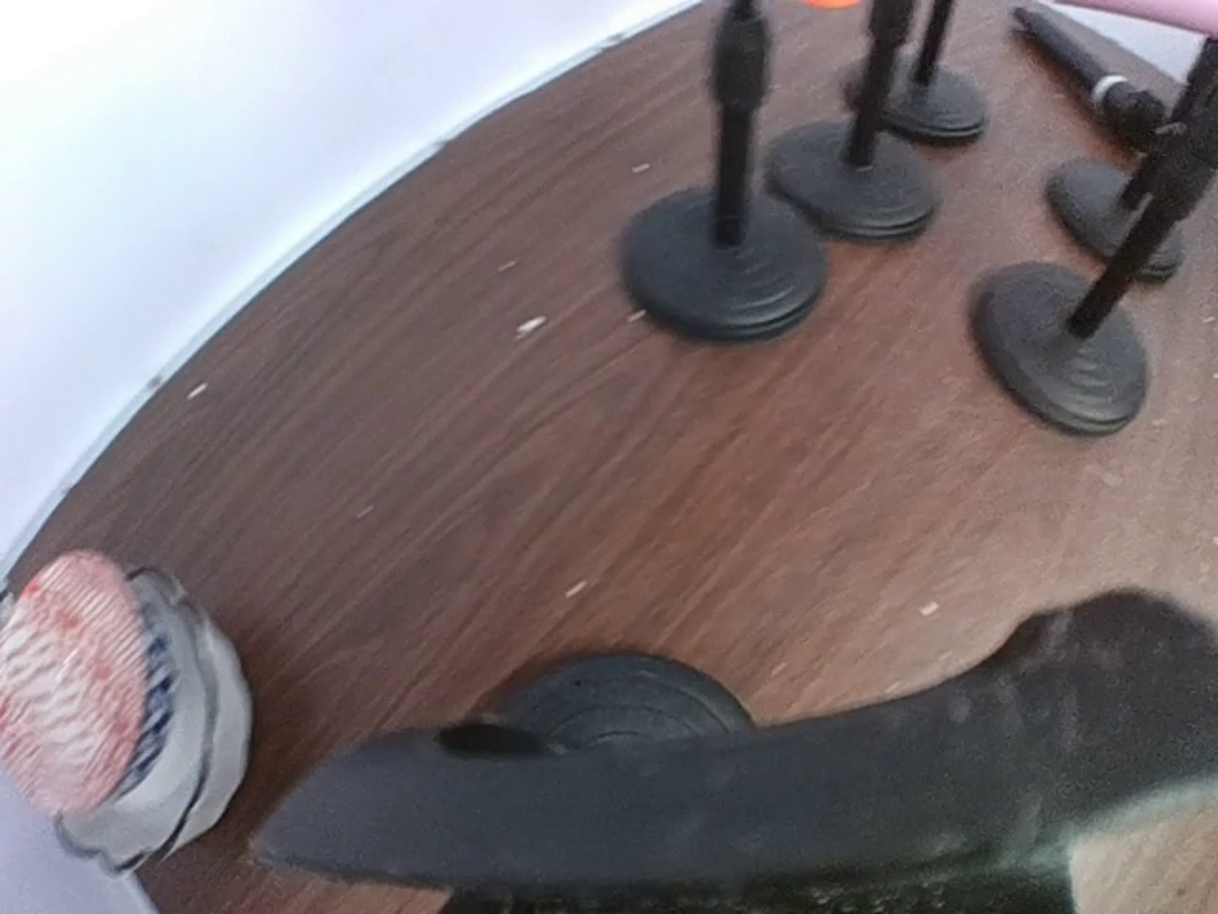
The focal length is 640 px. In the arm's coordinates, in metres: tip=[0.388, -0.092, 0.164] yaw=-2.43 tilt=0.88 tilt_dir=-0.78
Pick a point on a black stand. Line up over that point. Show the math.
Black stand: pixel (729, 271)
Spot straight below the gripper: (672, 784)
Error right in the picture ≈ 0.036 m
Error up in the picture ≈ 0.236 m
Picture right, in the arm's axes = (cos(yaw), sin(yaw)) = (cos(-2.43), sin(-2.43)) = (-0.757, -0.653)
Picture up, in the arm's axes = (-sin(yaw), cos(yaw)) = (0.653, -0.757)
Move = error right * picture right + error up * picture up = 0.036 * (-0.757, -0.653) + 0.236 * (0.653, -0.757) = (0.127, -0.202) m
Goal = tip + move = (0.388, -0.092) + (0.127, -0.202) = (0.515, -0.294) m
Length of the move = sqrt(0.127^2 + (-0.202)^2) = 0.239 m
Lined up to begin with (within 0.02 m)? 0.239 >= 0.02, so no
